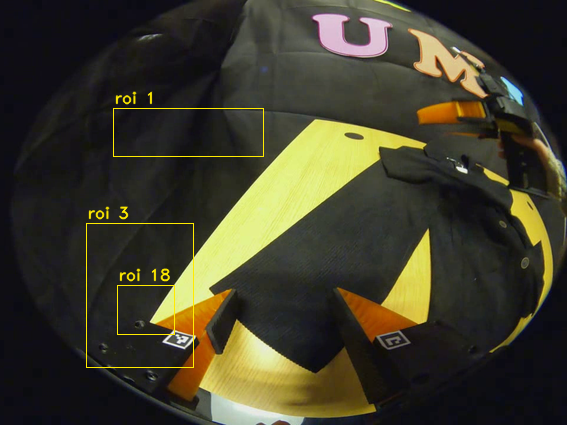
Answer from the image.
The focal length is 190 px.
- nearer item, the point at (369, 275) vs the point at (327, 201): the point at (369, 275)
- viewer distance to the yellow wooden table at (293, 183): 25.8 cm
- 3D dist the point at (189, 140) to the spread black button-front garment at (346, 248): 60.0 cm
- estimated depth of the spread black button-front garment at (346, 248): 17.5 cm
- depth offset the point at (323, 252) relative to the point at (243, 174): -67.4 cm
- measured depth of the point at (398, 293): 13.5 cm
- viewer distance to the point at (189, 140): 52.3 cm
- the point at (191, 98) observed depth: 45.4 cm
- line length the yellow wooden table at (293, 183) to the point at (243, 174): 64.3 cm
